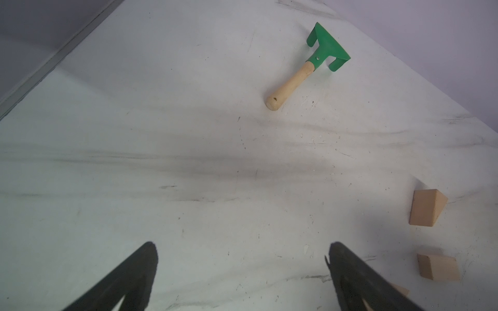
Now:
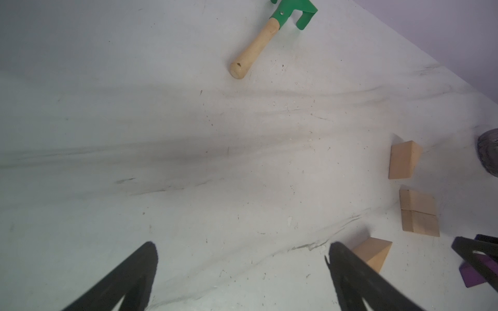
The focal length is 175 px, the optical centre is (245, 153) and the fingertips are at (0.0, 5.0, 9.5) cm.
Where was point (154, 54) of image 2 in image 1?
[204, 82]
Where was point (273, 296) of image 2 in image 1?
out of view
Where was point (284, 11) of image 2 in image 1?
[320, 57]
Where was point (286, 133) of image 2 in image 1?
[311, 164]
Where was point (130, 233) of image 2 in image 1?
[165, 233]
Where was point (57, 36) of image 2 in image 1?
[133, 60]
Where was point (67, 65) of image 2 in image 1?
[137, 84]
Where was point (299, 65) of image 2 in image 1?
[328, 103]
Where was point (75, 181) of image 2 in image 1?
[129, 181]
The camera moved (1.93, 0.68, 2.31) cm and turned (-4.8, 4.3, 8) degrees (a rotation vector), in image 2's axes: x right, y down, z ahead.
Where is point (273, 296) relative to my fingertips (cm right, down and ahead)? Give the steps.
In image 1: out of view, so can't triangulate
Estimated depth ≈ 18.6 cm
Right of the camera ≈ 3.0 cm
Down from the camera ≈ 14.3 cm
From the fingertips = (right, down, depth) - fingertips = (3.0, 14.3, 18.6) - (0.0, 5.0, 9.5) = (3.0, 9.3, 9.1) cm
Would closing now pinch that exact spot? no
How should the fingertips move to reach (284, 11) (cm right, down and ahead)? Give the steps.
In image 1: (320, 57)
Lens distortion: small, but non-square pixels can throw off triangulation
Estimated depth ≈ 23.1 cm
Right of the camera ≈ 5.2 cm
Down from the camera ≈ -17.6 cm
From the fingertips = (right, down, depth) - fingertips = (5.2, -17.6, 23.1) - (0.0, 5.0, 9.5) = (5.2, -22.6, 13.6) cm
Would closing now pinch that exact spot? no
